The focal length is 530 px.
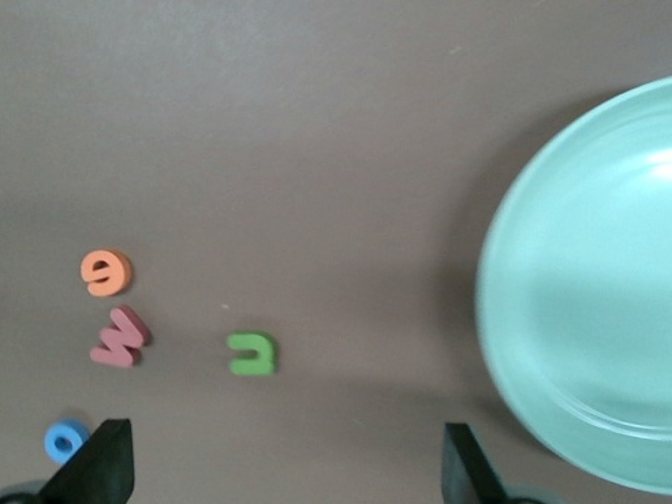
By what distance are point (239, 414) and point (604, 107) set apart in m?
0.24

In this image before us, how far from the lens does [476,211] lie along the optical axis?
270 mm

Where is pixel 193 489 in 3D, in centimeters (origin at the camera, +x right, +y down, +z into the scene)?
(-8.5, 14.2, 31.5)

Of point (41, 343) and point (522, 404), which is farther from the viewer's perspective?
point (41, 343)

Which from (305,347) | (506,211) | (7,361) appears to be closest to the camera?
(506,211)

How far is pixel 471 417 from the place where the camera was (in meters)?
0.29

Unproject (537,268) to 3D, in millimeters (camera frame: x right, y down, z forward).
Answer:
(100, 8, 263)

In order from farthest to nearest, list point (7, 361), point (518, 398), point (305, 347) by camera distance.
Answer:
point (7, 361), point (305, 347), point (518, 398)

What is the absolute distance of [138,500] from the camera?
32.0 cm

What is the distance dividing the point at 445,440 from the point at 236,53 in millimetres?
214

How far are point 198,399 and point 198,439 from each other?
25mm

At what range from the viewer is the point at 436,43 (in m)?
0.26

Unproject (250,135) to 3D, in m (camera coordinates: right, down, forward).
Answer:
(-0.045, -0.061, 0.275)

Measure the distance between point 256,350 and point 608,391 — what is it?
186mm

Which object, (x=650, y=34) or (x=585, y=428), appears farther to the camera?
(x=585, y=428)

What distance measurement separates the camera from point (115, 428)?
141 mm

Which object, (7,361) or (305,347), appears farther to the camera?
(7,361)

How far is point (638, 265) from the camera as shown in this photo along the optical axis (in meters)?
0.26

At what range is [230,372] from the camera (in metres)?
0.30

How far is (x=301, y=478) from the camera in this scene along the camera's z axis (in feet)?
1.00

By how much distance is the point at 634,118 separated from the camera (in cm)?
24.3

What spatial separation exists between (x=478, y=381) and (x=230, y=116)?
0.19m

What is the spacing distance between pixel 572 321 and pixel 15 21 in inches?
13.12
